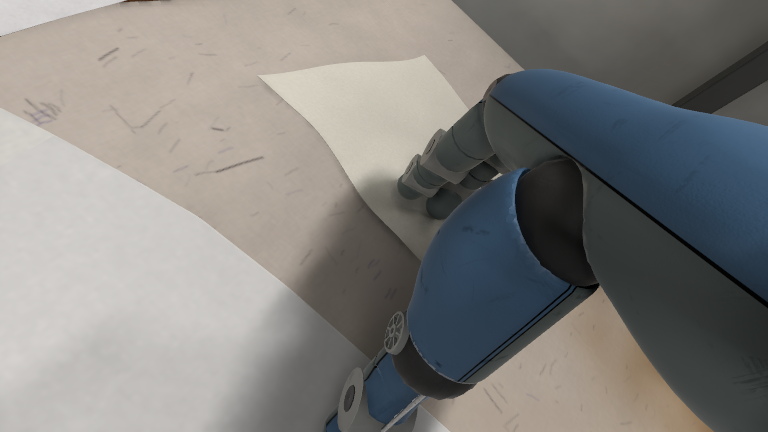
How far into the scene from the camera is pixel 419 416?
259 millimetres

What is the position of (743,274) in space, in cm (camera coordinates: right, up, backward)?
(5.9, -1.0, -6.5)

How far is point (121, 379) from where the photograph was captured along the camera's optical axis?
20.2cm

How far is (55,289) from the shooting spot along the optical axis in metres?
0.21

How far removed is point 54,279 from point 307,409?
6.03 inches

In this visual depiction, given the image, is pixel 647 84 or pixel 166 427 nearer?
pixel 166 427

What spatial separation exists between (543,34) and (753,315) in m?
0.61

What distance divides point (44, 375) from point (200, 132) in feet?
0.55

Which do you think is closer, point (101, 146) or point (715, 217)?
point (715, 217)

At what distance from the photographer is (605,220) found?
0.09 metres

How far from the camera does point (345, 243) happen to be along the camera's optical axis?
0.29m

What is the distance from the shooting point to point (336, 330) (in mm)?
261

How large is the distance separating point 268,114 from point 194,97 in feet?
0.18

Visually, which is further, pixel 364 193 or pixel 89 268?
pixel 364 193

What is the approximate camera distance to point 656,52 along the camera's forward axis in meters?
0.51

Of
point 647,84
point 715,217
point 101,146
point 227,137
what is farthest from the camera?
point 647,84

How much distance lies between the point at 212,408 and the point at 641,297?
0.702 feet

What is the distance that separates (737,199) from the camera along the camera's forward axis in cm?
7.0

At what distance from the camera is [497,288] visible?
117 mm

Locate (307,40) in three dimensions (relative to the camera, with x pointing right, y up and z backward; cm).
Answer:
(-7.2, 16.5, -37.3)

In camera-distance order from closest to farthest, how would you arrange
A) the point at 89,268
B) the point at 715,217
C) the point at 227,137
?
the point at 715,217 → the point at 89,268 → the point at 227,137

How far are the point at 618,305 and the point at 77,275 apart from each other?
0.823 feet

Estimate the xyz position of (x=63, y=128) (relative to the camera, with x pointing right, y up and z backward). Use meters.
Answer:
(-0.198, 0.054, -0.245)
